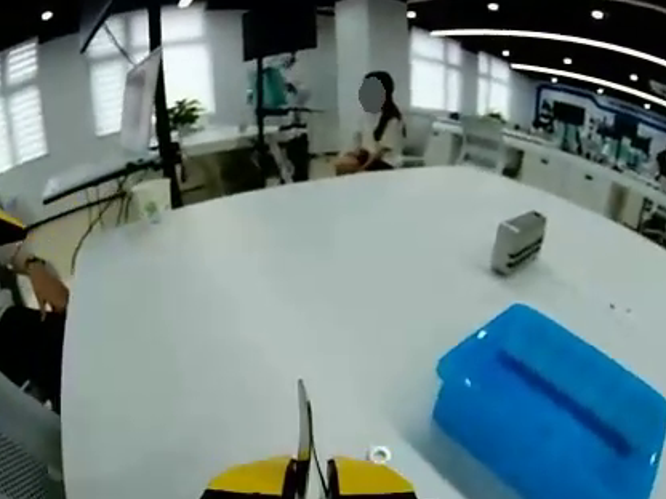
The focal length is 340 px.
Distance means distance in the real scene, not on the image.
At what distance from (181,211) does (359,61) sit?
3.929 metres

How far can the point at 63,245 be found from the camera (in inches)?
98.56

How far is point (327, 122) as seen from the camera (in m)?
4.817

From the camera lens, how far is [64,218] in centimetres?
331.1

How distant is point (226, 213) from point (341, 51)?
13.846ft

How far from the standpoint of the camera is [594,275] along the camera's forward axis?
0.412 m

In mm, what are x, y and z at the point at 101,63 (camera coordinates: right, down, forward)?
(-2694, -2409, 2956)

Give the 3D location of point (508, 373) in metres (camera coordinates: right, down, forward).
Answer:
(0.149, 0.098, 0.244)

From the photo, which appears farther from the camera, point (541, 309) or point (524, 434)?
point (541, 309)

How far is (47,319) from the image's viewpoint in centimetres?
56.8

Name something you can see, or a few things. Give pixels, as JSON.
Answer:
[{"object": "tweezers", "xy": [304, 442]}]

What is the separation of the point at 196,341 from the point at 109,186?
397.7 cm

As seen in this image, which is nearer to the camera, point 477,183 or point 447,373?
point 447,373

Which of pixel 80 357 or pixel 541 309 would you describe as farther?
pixel 541 309

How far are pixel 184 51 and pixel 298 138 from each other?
97.54 inches

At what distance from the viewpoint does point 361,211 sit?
1.978 ft

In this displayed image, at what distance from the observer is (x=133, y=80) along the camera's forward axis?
0.688 m

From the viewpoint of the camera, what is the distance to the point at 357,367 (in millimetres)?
259
